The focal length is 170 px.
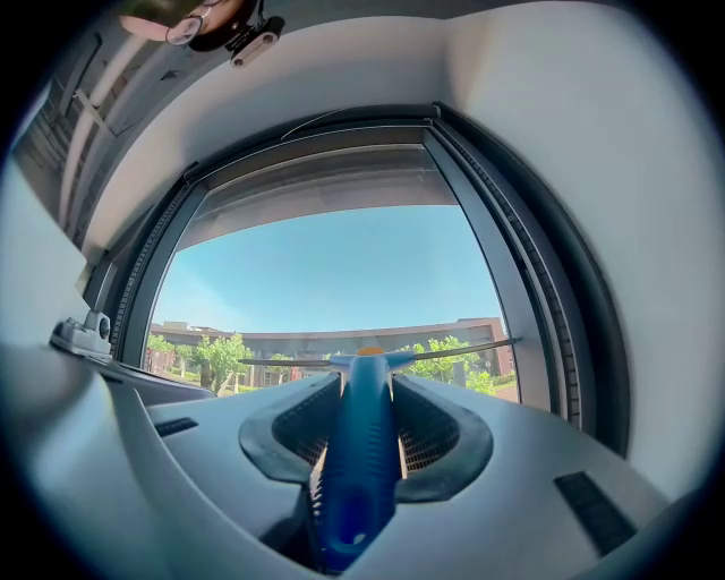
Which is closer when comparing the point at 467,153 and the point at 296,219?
the point at 467,153

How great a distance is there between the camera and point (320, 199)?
1.587 feet

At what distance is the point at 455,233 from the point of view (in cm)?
39.7

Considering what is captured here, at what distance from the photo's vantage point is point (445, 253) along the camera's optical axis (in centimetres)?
39.3

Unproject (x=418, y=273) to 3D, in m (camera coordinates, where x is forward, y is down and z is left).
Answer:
(0.395, -0.045, -0.124)

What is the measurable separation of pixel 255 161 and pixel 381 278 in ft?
1.843

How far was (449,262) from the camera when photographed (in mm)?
388

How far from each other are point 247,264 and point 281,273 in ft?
0.411

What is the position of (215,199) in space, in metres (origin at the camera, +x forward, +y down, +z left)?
(0.510, -0.374, 0.607)

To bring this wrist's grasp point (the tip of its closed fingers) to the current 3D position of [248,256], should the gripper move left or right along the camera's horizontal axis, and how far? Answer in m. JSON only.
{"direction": "left", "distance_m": 0.347}

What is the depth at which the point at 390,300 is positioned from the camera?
15.29 inches

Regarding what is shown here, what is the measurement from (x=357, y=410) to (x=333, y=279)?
35.9 centimetres

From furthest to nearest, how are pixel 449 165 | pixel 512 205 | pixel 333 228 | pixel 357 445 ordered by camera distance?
pixel 333 228, pixel 449 165, pixel 512 205, pixel 357 445

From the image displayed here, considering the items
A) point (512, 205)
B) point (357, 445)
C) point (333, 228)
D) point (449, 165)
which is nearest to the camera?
point (357, 445)

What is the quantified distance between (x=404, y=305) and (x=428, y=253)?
0.470ft

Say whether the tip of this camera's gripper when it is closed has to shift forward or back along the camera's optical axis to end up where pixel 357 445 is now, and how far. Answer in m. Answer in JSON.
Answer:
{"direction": "back", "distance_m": 0.042}

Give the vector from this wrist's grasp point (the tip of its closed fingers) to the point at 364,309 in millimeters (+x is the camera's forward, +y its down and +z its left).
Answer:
(282, -13, -3)

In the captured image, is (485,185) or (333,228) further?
(333,228)

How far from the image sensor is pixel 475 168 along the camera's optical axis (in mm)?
226

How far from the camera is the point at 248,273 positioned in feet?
1.427

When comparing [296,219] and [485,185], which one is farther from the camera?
[296,219]

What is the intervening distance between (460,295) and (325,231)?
0.384 metres

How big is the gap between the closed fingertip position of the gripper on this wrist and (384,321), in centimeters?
27.3

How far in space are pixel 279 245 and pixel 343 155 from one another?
35.5 cm

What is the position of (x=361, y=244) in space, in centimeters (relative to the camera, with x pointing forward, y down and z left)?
(43.1, -12.5, 1.1)

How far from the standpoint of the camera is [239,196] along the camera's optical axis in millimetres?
512

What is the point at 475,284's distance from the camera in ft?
1.191
